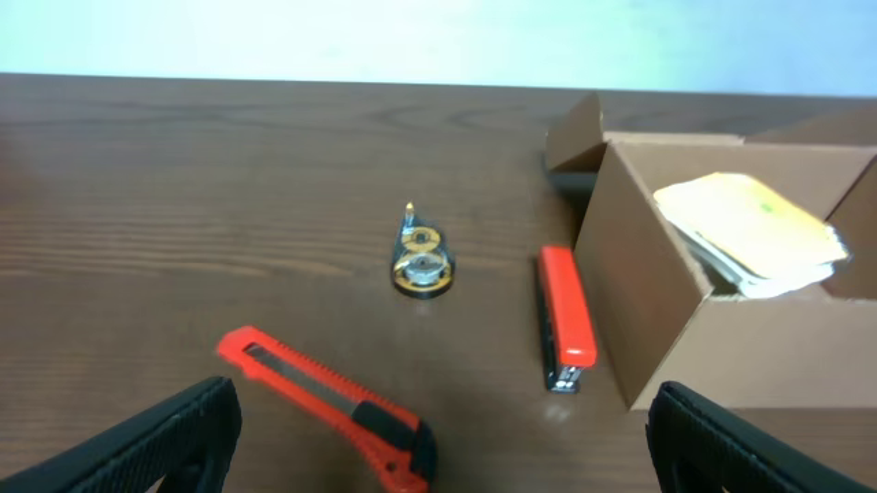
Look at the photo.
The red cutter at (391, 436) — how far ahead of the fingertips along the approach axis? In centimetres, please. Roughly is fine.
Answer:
~9 cm
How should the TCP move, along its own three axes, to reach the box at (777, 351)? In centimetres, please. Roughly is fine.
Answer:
Right by 16 cm; down by 7 cm; forward by 10 cm
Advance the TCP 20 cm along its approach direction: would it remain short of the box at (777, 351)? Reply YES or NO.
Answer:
NO
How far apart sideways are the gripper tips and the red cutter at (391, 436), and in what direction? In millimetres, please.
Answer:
Left by 25 mm
